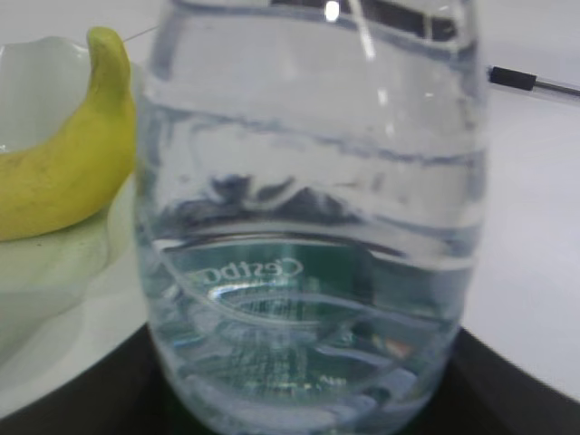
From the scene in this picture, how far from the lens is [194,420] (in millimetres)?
104

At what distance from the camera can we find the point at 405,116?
27.1 cm

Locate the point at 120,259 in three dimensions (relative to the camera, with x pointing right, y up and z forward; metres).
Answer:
(-0.080, -0.027, 0.211)

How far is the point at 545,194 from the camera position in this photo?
9.53 inches

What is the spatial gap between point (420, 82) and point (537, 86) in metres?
0.10

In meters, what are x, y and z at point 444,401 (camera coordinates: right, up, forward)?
(0.027, -0.035, 0.080)

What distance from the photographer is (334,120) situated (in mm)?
266

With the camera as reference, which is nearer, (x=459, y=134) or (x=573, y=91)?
(x=459, y=134)

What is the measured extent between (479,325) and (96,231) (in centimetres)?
18.0

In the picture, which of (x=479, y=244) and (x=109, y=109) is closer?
(x=109, y=109)

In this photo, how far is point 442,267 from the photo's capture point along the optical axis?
0.19m

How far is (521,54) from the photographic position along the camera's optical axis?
1.183 ft

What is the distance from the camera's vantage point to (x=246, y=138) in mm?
254

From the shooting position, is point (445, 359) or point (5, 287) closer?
point (445, 359)

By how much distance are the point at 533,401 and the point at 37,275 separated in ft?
0.67

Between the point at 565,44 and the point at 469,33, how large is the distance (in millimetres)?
78

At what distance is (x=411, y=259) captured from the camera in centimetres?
19.4
